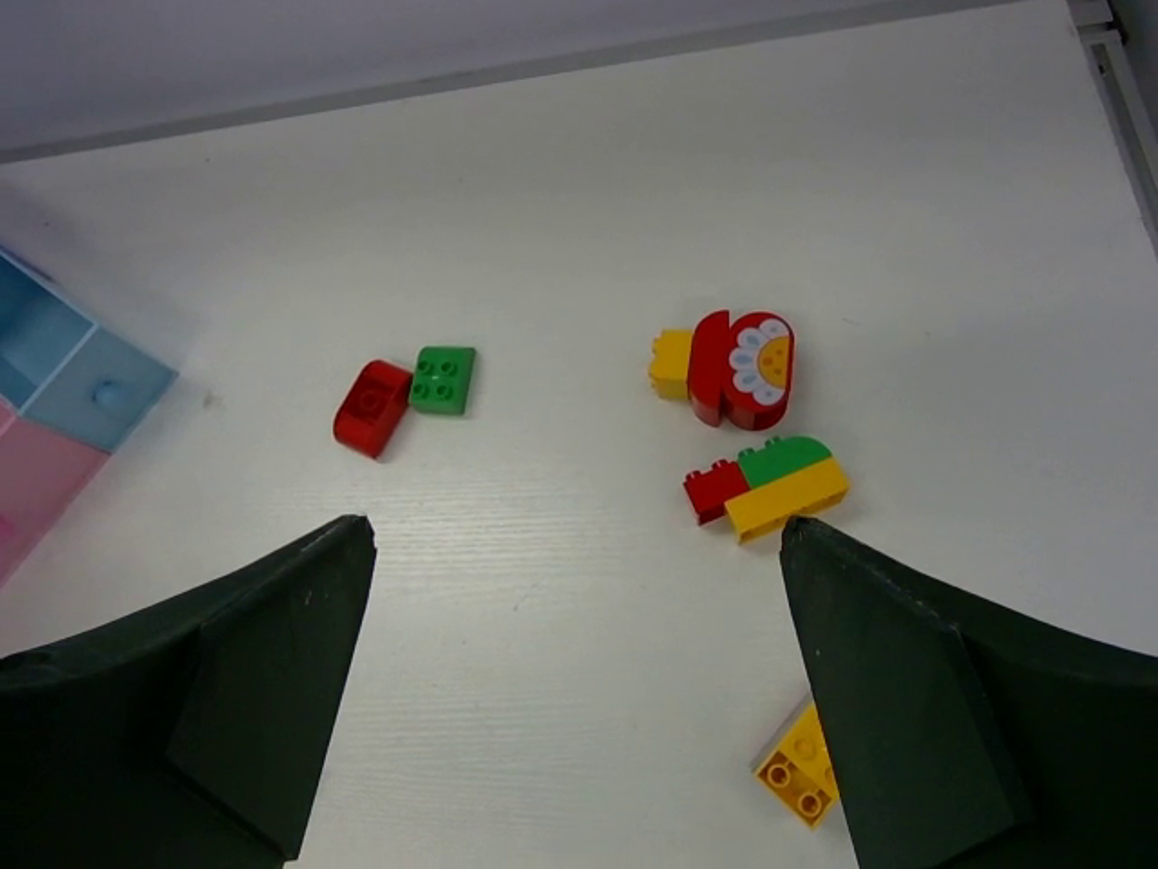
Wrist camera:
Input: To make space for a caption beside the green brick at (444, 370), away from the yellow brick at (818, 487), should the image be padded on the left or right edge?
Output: left
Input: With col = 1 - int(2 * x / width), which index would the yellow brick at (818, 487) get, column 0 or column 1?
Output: column 0
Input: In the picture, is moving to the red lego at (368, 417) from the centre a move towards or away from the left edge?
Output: towards
